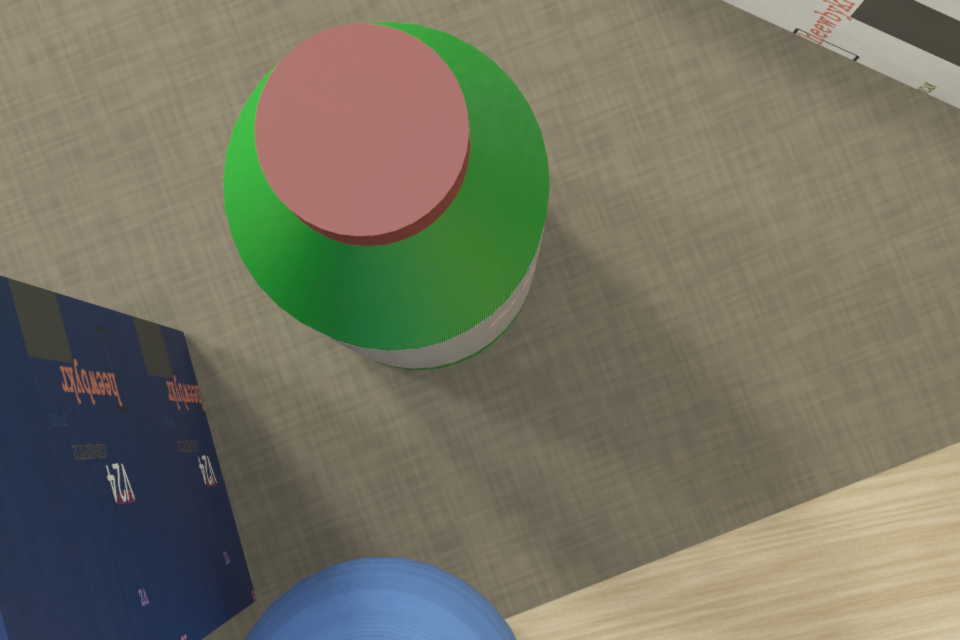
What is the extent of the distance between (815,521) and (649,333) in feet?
0.20

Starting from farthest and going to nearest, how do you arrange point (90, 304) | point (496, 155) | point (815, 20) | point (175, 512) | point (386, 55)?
point (815, 20) → point (175, 512) → point (90, 304) → point (496, 155) → point (386, 55)

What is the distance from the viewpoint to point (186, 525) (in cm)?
34.4

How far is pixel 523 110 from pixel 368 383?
13.5 cm

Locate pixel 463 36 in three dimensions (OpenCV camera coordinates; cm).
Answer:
(-0.4, -6.8, 41.1)

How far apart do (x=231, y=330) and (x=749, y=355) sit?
124mm

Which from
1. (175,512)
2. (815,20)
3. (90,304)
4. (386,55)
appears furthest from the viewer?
(815,20)

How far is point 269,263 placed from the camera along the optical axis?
0.916ft

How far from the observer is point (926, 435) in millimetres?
404

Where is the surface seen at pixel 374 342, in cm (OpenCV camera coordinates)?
(-1.8, 0.4, 28.7)

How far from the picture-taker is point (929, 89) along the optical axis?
404mm

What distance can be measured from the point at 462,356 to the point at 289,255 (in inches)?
4.52

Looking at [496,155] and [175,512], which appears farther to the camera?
[175,512]

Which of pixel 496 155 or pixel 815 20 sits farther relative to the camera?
pixel 815 20

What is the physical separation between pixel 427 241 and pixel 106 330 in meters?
0.09

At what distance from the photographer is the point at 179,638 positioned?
309mm

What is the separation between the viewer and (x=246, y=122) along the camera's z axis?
28.3 centimetres

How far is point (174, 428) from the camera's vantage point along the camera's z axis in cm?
36.1

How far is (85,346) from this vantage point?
300mm

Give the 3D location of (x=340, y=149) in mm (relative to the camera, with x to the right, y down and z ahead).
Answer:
(-19, -24, 237)

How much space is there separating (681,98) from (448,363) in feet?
0.28

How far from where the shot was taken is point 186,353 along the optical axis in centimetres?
40.2

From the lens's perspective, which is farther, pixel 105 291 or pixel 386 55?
pixel 105 291
